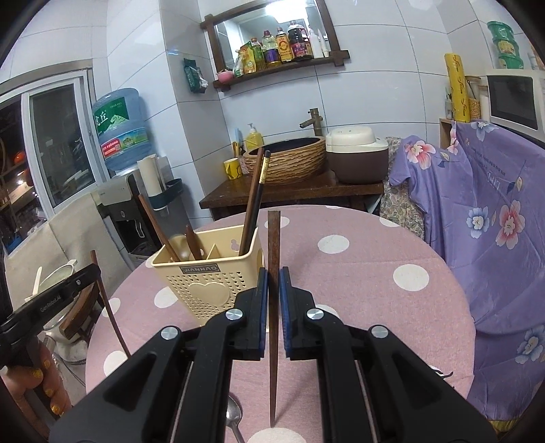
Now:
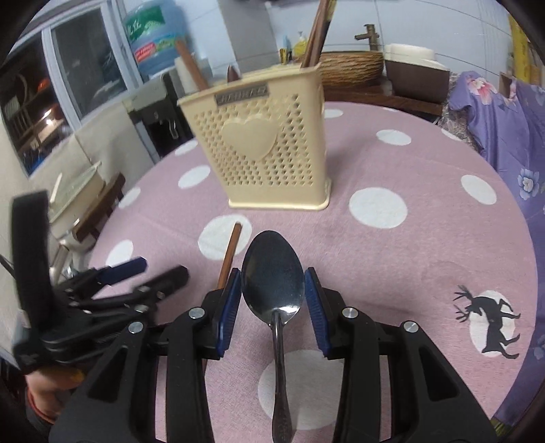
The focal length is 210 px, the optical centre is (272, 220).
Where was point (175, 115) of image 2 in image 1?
[140, 217]
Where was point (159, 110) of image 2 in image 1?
[126, 210]
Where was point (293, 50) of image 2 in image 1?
[245, 143]
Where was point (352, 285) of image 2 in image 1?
[297, 385]
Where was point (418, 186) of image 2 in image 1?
[351, 295]
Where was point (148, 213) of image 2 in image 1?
[133, 328]
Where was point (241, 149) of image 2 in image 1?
[205, 300]
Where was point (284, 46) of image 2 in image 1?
[237, 139]
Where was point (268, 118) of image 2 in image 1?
[221, 283]
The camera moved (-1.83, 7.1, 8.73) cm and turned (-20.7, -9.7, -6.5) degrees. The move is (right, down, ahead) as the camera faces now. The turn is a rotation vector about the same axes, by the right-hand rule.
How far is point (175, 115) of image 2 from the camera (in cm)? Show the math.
Same point in image 1: (140, 217)
Lens distortion: too large to triangulate
Estimated depth ~ 72.5 cm
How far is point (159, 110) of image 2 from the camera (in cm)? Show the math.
Same point in image 1: (126, 210)
Lens distortion: too large to triangulate
Estimated depth ~ 72.5 cm
